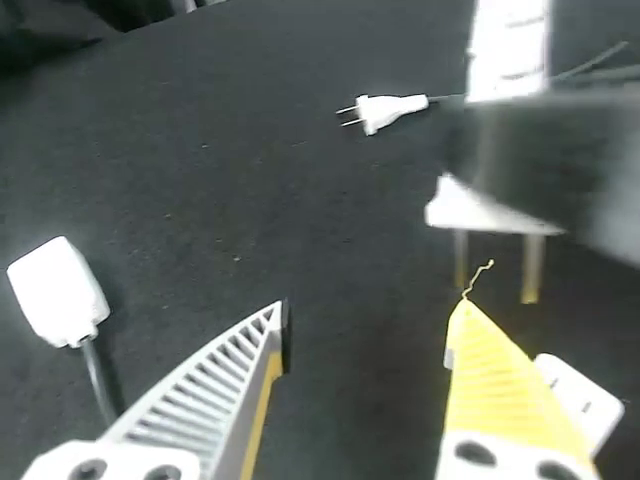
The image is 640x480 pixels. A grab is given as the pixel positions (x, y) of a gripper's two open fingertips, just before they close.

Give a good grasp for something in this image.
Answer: [[378, 95], [397, 141]]

